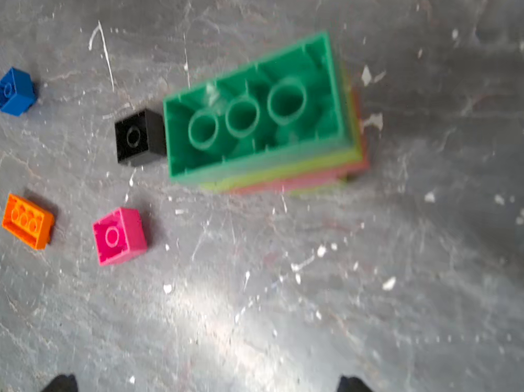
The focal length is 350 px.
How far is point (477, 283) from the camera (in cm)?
16.2
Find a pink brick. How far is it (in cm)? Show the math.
Location: (119, 234)
Endpoints: (95, 241), (143, 230)
Size in the image = √((143 - 95)² + (241 - 230)²) = 49 px
True size ≈ 3.8 cm
Depth = focal length · true size / size in the image = 350 · 3.8 / 49 = 27.1 cm
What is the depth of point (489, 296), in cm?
16.0
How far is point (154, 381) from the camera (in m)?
0.252
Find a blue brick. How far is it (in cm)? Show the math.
Location: (16, 91)
Endpoints: (1, 111), (30, 76)
Size in the image = √((30 - 1)² + (111 - 76)²) = 45 px
True size ≈ 4.4 cm
Depth = focal length · true size / size in the image = 350 · 4.4 / 45 = 34.2 cm
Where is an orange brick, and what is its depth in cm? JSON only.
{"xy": [26, 221], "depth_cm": 33.0}
